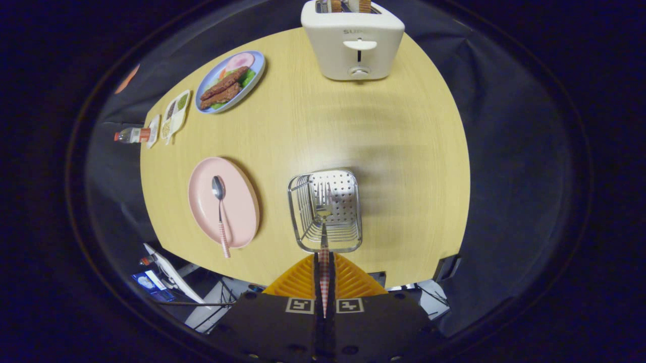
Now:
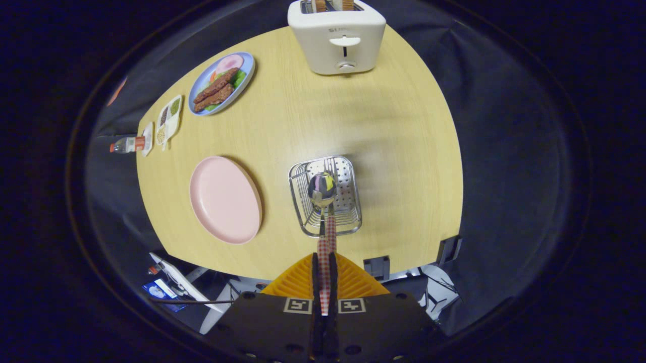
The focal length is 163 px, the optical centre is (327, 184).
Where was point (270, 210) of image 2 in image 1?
[268, 216]
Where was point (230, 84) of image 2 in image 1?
[238, 84]
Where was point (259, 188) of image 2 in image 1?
[258, 193]
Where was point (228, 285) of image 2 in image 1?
[220, 283]
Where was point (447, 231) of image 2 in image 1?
[447, 250]
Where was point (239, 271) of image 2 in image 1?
[232, 273]
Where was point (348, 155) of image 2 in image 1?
[353, 167]
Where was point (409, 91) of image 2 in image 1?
[422, 102]
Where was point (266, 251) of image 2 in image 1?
[260, 257]
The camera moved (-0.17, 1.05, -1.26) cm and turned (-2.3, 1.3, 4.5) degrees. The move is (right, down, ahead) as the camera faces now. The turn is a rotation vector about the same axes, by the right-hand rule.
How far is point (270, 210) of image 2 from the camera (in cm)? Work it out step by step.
Match in image 1: (268, 216)
Lens distortion: too large to triangulate
Depth ≈ 31.2 cm
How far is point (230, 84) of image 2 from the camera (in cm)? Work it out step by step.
Match in image 1: (238, 84)
Lens distortion: too large to triangulate
Depth ≈ 23.2 cm
